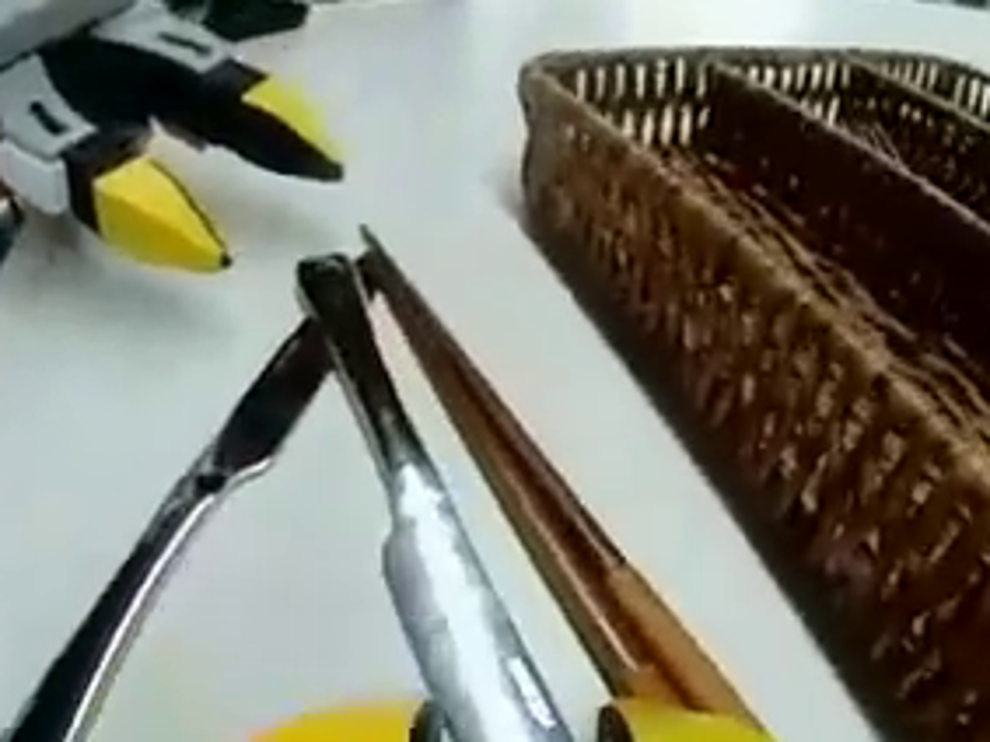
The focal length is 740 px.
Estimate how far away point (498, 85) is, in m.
0.412
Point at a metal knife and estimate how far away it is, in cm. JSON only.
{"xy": [484, 684], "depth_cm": 12.8}
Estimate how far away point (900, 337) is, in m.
0.196
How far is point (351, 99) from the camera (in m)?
0.403
